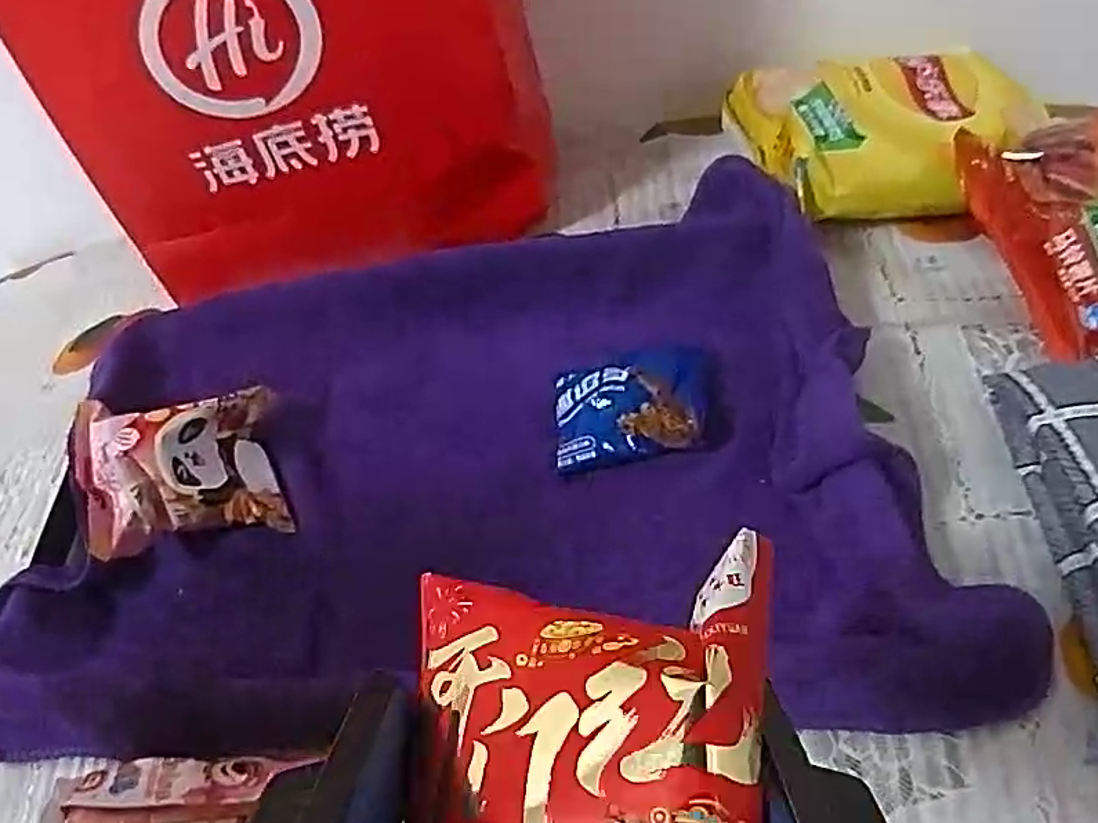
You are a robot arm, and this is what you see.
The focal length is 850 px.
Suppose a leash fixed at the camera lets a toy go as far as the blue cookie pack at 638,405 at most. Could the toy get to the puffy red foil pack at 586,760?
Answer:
yes
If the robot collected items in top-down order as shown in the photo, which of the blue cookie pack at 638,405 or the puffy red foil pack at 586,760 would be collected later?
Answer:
the puffy red foil pack
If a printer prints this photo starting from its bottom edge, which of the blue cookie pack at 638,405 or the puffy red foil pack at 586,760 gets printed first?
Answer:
the puffy red foil pack
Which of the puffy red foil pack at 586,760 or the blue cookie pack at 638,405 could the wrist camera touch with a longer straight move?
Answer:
the blue cookie pack
